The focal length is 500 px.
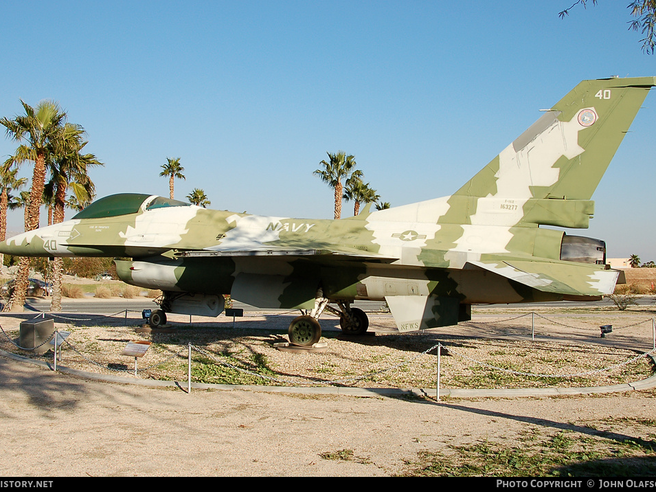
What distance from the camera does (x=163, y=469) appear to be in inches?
188

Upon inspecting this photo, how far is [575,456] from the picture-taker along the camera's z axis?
5.27 metres

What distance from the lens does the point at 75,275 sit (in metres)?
51.7

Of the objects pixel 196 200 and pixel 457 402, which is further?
pixel 196 200

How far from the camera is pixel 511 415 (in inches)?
287

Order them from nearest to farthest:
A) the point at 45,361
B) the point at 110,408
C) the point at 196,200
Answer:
the point at 110,408 < the point at 45,361 < the point at 196,200

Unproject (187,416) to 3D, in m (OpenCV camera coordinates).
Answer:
(-1.97, 2.37, 7.01)

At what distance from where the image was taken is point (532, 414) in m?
7.33

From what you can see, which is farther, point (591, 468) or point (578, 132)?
point (578, 132)

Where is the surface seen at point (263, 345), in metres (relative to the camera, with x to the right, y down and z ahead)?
(-1.68, 2.60, 13.10)

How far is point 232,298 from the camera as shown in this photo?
12788 mm

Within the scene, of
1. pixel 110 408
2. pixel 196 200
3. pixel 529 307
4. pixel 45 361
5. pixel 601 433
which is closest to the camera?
pixel 601 433

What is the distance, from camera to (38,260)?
166ft

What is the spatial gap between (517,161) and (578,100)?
183 cm

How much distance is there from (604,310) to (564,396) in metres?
21.3

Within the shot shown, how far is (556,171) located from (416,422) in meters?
7.24

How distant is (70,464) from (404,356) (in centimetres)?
850

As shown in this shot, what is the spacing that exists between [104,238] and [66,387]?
6106 millimetres

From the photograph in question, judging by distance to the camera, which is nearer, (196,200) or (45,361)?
(45,361)

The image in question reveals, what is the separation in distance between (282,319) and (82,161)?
472 inches

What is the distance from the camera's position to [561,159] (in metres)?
11.3

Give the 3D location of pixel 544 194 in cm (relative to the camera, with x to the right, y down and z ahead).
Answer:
(485, -116, 1136)

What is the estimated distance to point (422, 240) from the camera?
11.9 m
